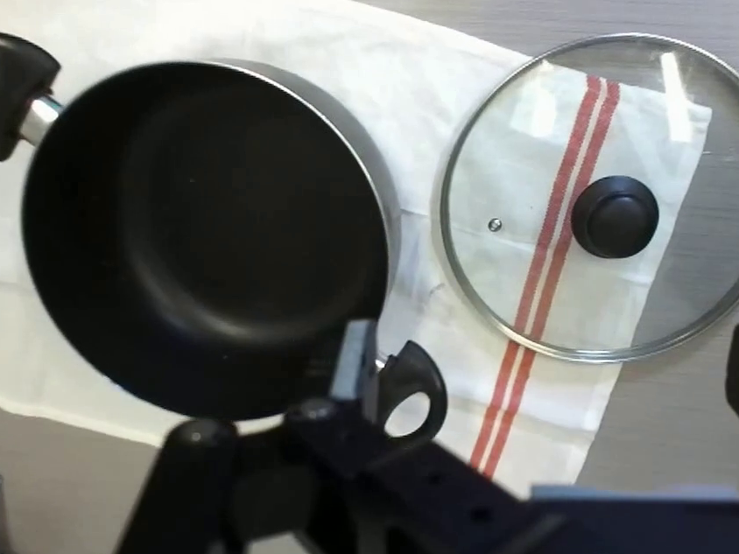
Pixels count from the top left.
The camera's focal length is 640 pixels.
**Question:** Looking at this photo, what's the depth of the point at x=142, y=152?
**Answer:** Its depth is about 50.9 centimeters.

**Question:** How far does the camera sit from the point at x=540, y=475?
**Answer:** 56.6 centimeters or so.

**Question:** Please compute the straight-line distance between the point at x=670, y=284 and the point at x=142, y=152.
**Answer:** About 41.8 centimeters apart.

**Question:** How do the point at x=723, y=320 and the point at x=87, y=515 compare, which is closer to the camera?
**Answer:** The point at x=723, y=320 is closer to the camera.

**Question:** what is distance of the point at x=265, y=97 to the camera
**Answer:** 48.6 centimeters from the camera.

**Question:** Kindly provide the distance between the point at x=87, y=515 and the point at x=540, y=475.
**Answer:** Roughly 45.8 centimeters in a straight line.

**Question:** What's the depth of the point at x=670, y=284 in this frame?
**Answer:** Approximately 47.8 centimeters.

